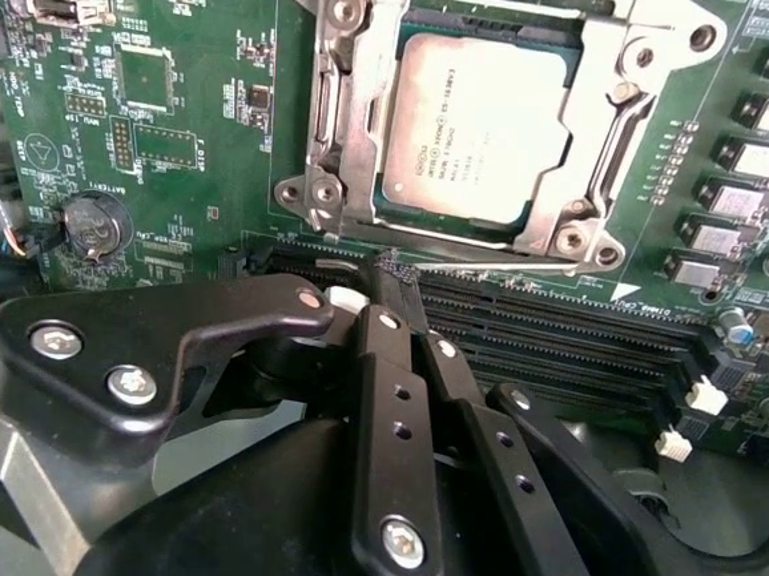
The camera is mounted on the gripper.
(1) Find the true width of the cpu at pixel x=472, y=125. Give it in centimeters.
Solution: 4.4 cm
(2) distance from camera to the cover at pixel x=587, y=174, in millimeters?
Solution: 134 mm
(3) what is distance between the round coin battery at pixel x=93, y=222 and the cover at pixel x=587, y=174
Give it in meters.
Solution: 0.151 m
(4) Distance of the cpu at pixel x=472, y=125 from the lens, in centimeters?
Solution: 13.1 cm
